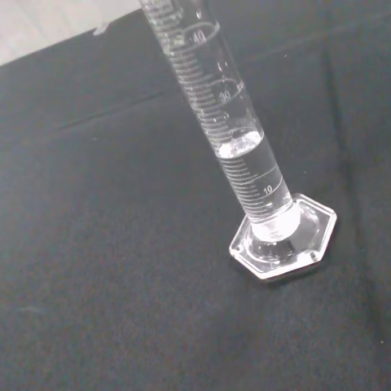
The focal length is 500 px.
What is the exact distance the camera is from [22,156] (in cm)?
53.9

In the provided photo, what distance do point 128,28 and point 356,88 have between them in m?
0.463

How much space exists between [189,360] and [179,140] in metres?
0.217

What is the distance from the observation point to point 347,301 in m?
0.232

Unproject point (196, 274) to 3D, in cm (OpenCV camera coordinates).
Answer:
(0.1, 4.6, 28.9)

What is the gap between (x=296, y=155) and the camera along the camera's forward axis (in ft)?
1.098

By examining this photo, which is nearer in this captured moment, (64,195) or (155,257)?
(155,257)

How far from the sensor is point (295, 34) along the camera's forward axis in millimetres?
483

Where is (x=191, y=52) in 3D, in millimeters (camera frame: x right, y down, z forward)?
(-1, -59, 205)

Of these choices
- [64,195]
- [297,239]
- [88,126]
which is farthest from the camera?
[88,126]

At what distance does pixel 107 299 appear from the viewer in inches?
12.11

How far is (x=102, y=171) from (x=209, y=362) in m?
0.237

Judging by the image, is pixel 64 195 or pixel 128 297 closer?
pixel 128 297

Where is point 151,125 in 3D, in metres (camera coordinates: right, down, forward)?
(-0.041, -0.066, 0.466)

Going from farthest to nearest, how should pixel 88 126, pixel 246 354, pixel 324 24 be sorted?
pixel 88 126, pixel 324 24, pixel 246 354

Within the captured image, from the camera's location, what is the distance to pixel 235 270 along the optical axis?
10.95 inches

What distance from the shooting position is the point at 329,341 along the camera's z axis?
0.723 feet

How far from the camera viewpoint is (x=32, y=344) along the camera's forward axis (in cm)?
30.6

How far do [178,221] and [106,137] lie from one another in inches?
7.28

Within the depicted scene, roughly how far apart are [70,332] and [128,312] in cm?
3.8

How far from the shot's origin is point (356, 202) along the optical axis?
0.913 feet

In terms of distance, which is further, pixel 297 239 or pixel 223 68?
pixel 297 239

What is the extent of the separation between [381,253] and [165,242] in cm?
13.8
